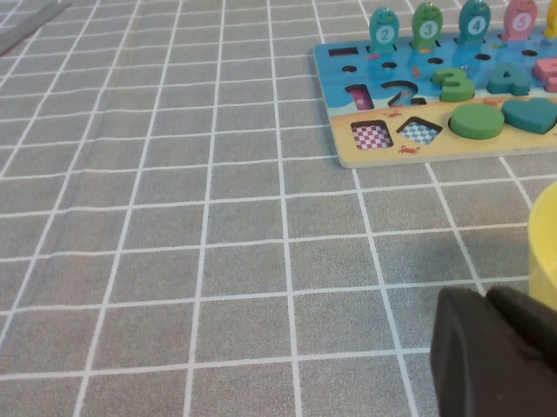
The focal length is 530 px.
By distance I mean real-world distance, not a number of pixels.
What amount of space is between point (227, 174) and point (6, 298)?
0.493ft

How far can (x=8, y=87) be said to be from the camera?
18.48 inches

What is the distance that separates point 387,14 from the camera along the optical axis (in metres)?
0.446

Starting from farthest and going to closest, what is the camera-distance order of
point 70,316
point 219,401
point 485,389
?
point 70,316
point 219,401
point 485,389

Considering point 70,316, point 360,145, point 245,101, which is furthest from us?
point 245,101

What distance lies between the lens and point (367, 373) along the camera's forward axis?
23.9cm

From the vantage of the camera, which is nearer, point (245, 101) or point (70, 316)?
point (70, 316)

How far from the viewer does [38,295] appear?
285 mm

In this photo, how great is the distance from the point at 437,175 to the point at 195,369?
0.642ft

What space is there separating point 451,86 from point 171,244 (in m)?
0.248

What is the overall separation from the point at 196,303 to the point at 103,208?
105 mm

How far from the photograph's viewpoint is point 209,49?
50.4 cm

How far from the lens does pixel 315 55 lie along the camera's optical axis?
0.472 m

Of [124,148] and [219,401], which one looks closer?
[219,401]

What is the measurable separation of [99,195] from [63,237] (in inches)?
1.62

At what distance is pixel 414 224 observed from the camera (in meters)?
0.308

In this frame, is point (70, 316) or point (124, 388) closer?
point (124, 388)

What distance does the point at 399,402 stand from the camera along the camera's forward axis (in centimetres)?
22.8

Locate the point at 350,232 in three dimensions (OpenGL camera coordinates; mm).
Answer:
(41, -11, -307)

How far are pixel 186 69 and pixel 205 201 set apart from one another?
191 millimetres

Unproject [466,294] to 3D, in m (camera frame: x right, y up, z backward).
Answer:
(0.038, -0.016, -0.108)

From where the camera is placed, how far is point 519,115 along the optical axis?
368 mm

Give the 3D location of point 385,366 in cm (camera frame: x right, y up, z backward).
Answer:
(4.8, -6.9, -24.1)
